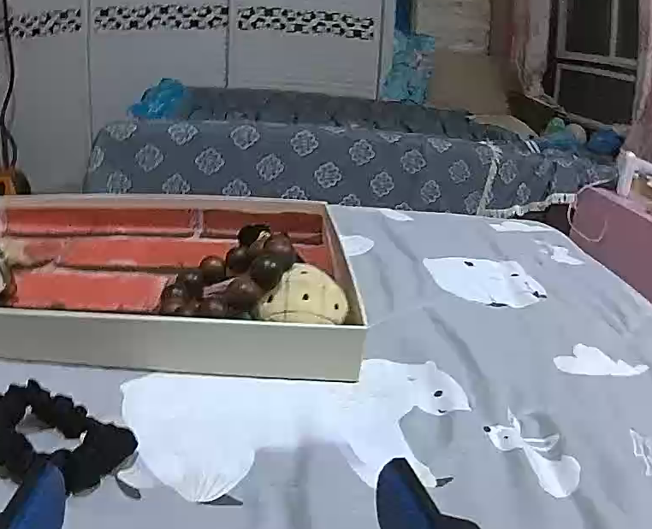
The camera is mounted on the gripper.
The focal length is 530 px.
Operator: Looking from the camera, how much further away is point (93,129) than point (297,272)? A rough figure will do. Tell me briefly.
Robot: 2919 mm behind.
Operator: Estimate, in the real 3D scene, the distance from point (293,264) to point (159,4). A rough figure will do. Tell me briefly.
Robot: About 3377 mm apart.
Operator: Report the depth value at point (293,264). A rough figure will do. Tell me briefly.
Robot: About 322 mm.
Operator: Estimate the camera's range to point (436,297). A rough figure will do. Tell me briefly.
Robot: It's roughly 394 mm from the lens.
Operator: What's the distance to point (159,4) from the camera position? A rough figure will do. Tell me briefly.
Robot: It's 3049 mm away.
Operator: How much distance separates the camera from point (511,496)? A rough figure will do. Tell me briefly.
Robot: I'd say 210 mm.
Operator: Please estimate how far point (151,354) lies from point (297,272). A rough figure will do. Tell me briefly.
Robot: They're about 99 mm apart.
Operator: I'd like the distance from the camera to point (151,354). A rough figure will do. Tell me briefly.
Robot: Roughly 271 mm.
